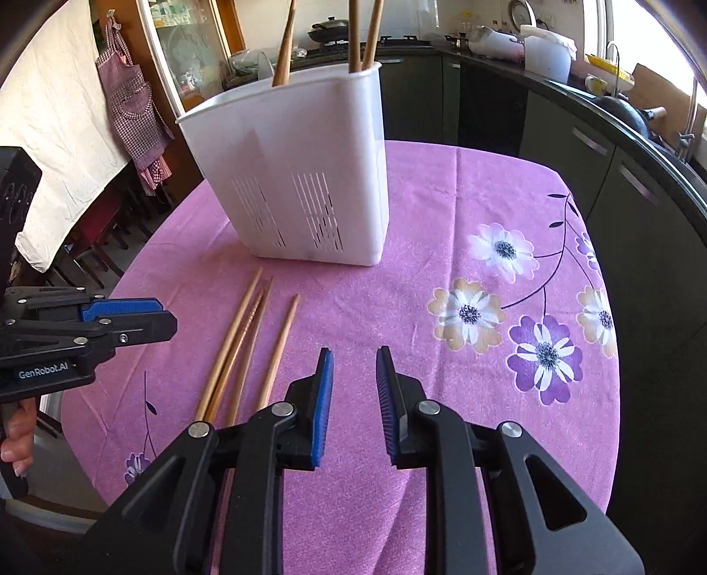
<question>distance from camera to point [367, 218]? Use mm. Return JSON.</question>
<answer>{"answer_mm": 185}</answer>
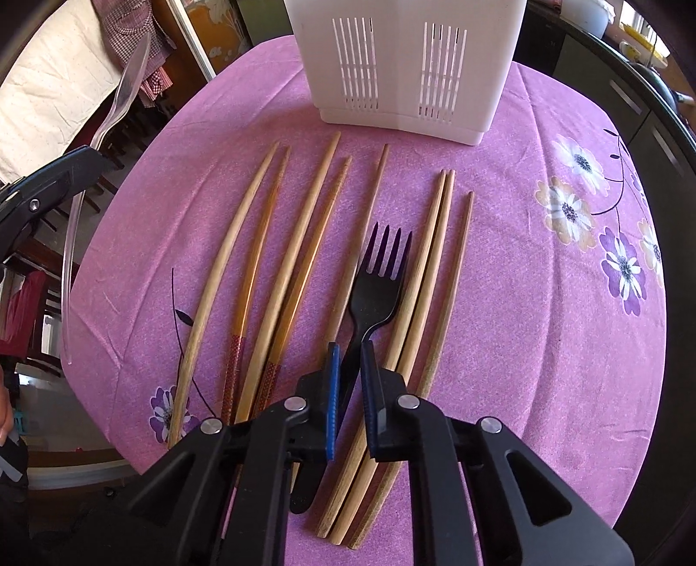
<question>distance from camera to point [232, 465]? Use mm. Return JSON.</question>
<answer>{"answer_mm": 63}</answer>
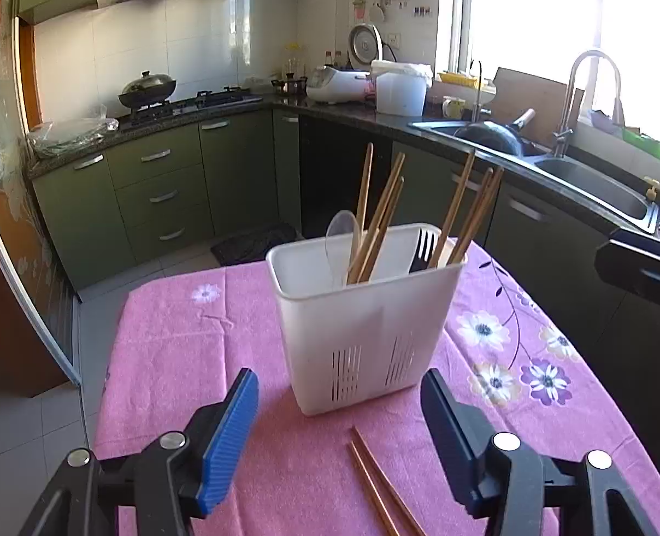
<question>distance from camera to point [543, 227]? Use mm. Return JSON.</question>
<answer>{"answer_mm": 669}</answer>
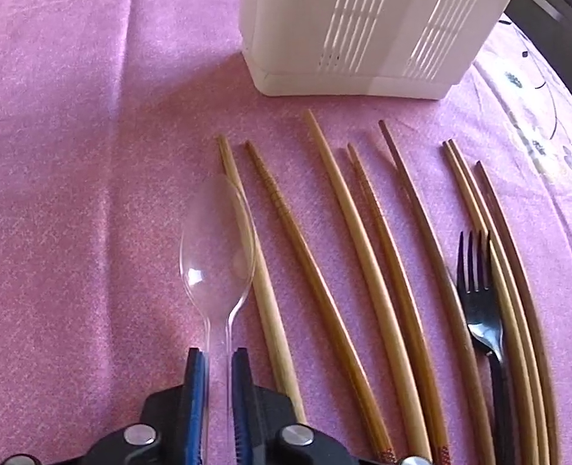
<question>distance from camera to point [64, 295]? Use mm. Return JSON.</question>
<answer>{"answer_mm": 128}</answer>
